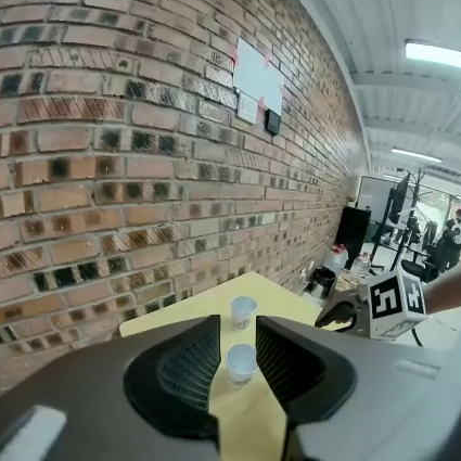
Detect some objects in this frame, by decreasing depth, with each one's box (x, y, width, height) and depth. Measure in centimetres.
- black speaker: [335, 207, 35, 62], 213.1 cm
- clear plastic bottle: [351, 253, 20, 24], 199.1 cm
- small black box: [265, 108, 16, 28], 57.4 cm
- clear plastic cup: [230, 296, 27, 33], 47.9 cm
- clear plastic cup: [225, 344, 33, 42], 31.3 cm

